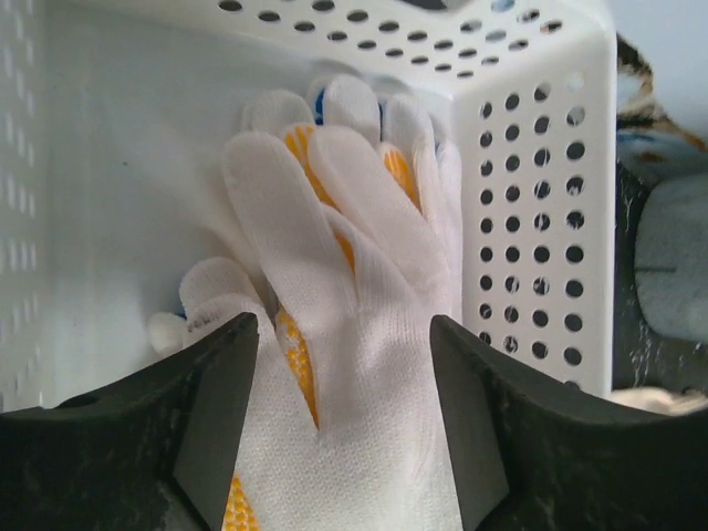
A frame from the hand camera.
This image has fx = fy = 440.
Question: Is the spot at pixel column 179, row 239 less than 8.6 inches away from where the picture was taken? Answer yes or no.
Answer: Yes

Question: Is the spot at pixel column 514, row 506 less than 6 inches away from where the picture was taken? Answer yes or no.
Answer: Yes

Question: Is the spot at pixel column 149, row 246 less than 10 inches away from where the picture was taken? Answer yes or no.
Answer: Yes

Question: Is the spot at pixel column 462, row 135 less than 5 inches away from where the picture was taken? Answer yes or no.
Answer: No

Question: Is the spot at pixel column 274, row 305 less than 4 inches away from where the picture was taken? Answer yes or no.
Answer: No

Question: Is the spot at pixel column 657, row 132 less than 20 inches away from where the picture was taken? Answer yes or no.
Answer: Yes

